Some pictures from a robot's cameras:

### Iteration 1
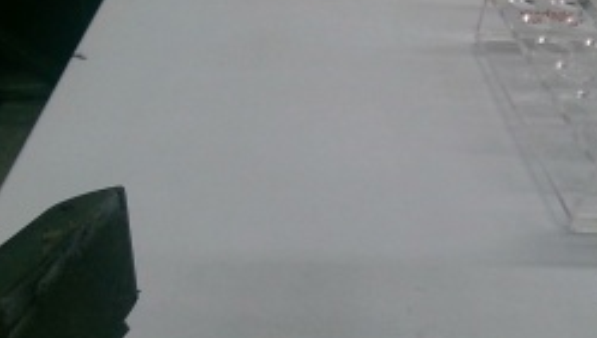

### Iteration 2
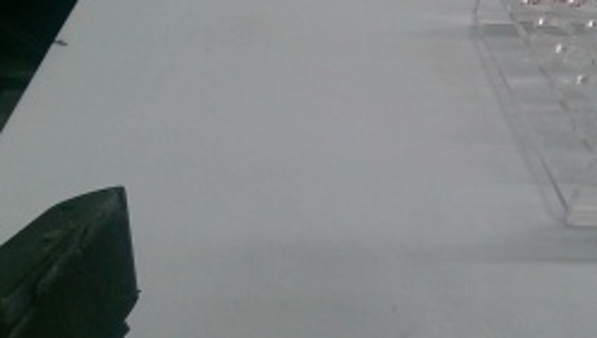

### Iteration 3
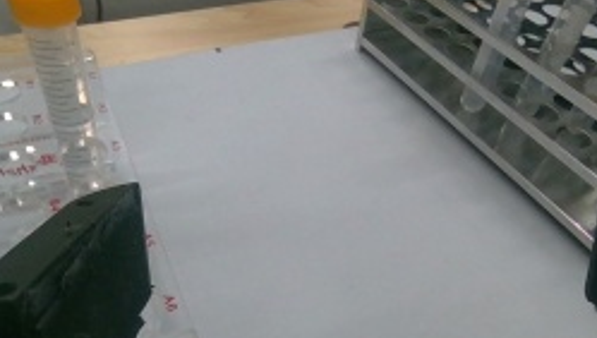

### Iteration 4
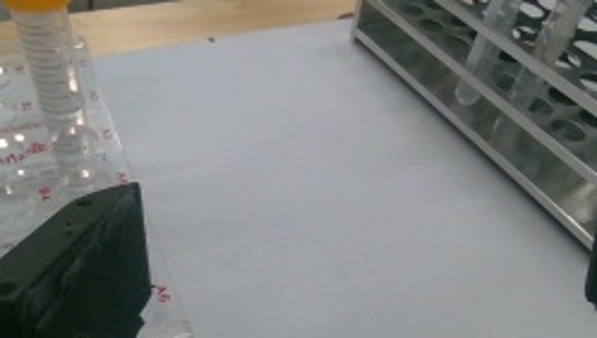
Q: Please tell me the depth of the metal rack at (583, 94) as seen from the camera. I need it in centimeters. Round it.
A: ~24 cm
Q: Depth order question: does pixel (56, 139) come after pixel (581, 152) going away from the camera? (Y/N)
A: N
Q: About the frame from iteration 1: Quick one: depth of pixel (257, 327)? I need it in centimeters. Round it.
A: ~16 cm
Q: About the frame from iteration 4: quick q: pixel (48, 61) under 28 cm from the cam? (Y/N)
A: Y
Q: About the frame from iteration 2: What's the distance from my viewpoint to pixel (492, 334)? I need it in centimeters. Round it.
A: ~15 cm
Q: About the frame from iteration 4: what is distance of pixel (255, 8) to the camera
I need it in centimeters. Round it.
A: ~47 cm
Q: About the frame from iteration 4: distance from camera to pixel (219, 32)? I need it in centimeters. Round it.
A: ~43 cm
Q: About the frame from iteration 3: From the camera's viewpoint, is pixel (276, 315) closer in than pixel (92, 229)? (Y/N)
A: N
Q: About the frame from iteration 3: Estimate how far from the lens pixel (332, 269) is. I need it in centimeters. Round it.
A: ~25 cm
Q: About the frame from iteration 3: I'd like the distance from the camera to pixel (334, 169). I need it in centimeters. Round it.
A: ~30 cm
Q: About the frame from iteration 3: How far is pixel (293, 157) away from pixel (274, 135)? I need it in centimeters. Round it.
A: ~2 cm
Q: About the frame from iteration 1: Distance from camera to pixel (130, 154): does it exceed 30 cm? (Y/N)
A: N
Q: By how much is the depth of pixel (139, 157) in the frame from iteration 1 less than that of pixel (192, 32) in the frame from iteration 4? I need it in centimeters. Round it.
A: 20 cm
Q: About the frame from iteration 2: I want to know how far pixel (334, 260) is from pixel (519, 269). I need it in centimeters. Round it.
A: ~6 cm
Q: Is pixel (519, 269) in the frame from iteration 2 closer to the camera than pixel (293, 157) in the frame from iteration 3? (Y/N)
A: Y
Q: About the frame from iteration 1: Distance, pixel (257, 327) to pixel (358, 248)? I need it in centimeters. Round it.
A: ~5 cm
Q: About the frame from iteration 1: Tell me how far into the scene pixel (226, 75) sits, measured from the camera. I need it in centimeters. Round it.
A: ~28 cm
